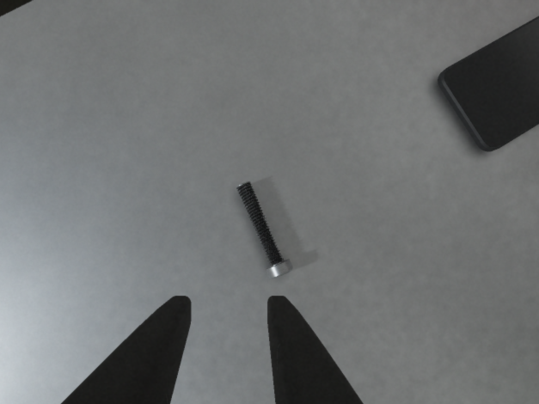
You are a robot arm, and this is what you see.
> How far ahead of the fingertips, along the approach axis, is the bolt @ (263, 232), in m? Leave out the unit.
0.143
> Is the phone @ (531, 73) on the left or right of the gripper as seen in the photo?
right
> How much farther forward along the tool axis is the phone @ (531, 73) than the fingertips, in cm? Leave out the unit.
19.8
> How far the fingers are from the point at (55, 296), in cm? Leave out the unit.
19.6
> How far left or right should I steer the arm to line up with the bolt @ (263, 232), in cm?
right by 1.8
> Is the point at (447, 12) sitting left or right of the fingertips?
right
